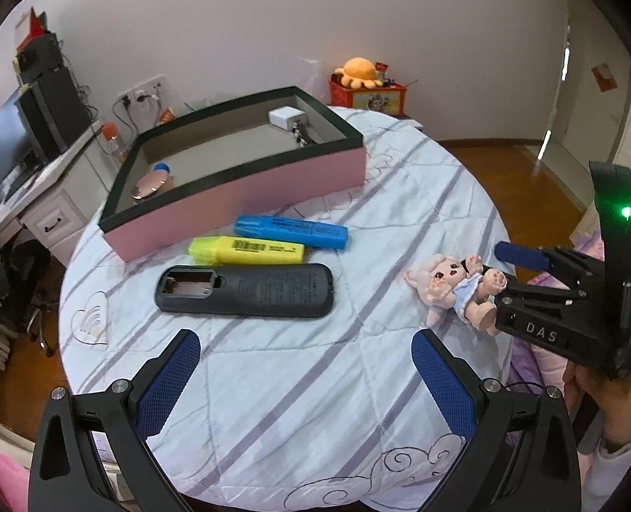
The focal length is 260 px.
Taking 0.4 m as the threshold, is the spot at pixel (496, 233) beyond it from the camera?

Nope.

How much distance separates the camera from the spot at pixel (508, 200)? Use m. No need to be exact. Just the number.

1.28

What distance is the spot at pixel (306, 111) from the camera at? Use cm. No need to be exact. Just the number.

34

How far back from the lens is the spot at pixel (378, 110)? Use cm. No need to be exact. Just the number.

104

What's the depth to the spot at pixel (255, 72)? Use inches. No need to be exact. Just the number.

37

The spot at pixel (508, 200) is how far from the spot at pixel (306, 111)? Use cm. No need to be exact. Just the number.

158

